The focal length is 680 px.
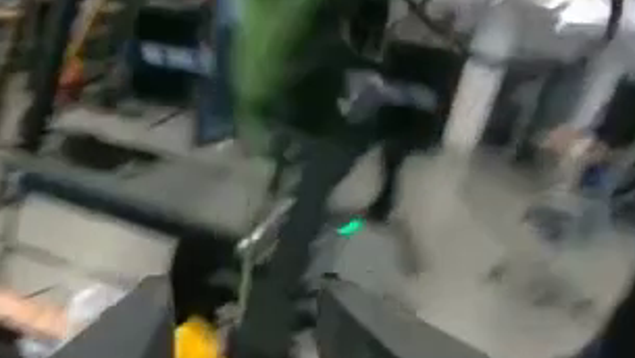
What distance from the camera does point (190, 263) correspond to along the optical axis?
108.4cm

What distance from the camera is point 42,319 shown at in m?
0.873

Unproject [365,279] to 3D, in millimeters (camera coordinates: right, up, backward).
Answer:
(84, -193, -1325)

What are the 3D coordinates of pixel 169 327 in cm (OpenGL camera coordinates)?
(-2.0, -2.0, -8.7)

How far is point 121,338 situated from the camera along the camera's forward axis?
0.078 metres

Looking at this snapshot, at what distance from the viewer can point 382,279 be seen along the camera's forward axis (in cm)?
135.3

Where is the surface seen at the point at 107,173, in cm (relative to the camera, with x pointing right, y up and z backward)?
(-37.4, 0.9, -115.7)

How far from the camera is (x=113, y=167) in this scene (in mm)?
1202

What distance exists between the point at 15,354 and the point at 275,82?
58.6 cm

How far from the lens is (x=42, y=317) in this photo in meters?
0.879

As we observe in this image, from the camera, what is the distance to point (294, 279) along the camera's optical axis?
741mm

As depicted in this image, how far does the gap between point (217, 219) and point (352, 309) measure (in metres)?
1.022

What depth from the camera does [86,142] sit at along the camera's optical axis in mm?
1278

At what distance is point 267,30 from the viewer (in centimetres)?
38.9
